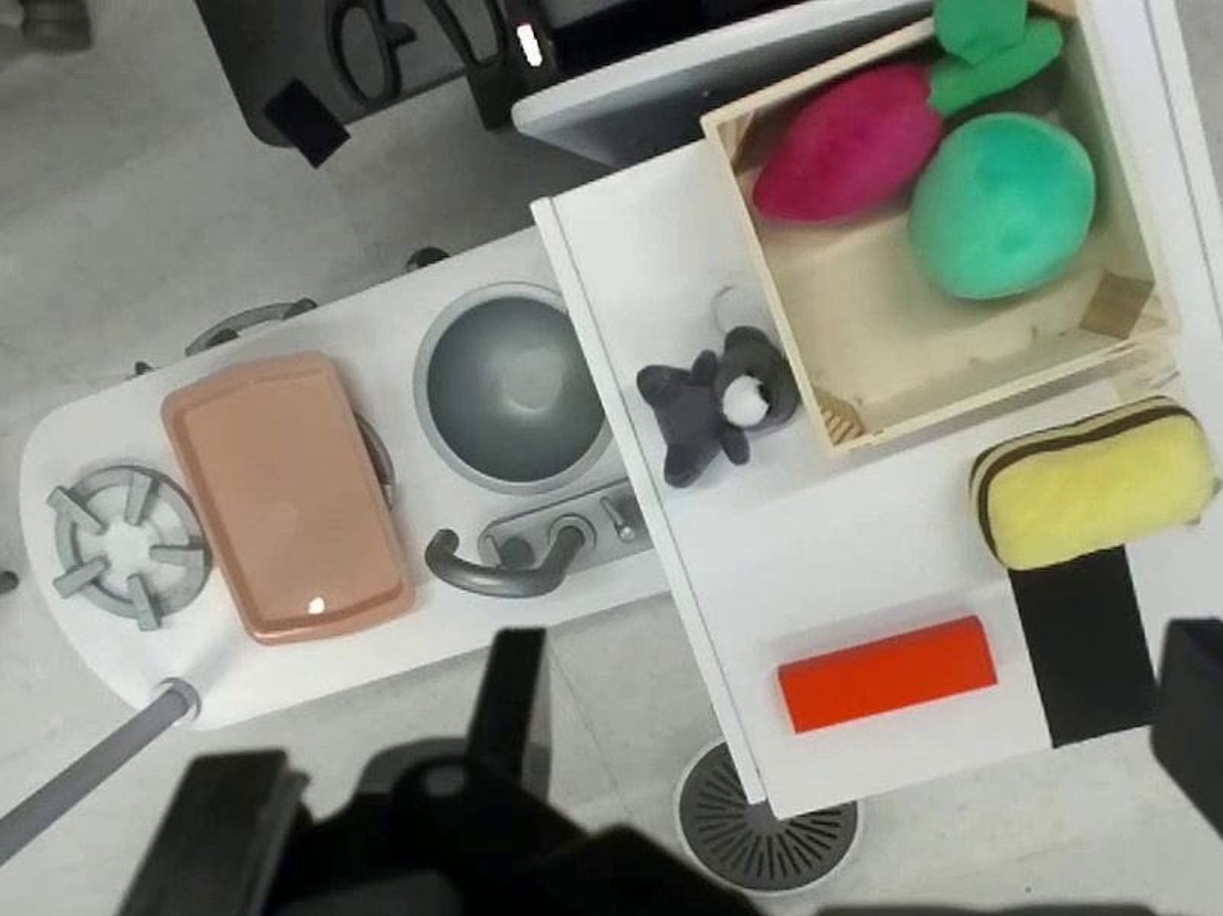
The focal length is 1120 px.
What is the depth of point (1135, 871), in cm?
146.0
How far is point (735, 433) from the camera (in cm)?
45.5
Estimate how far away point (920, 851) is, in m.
1.496
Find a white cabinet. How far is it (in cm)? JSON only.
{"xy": [781, 566], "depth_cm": 50.3}
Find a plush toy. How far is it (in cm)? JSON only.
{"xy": [1100, 488], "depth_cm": 42.8}
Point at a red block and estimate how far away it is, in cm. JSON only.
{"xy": [888, 674], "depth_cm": 49.5}
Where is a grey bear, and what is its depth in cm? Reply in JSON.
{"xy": [720, 400], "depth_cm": 45.2}
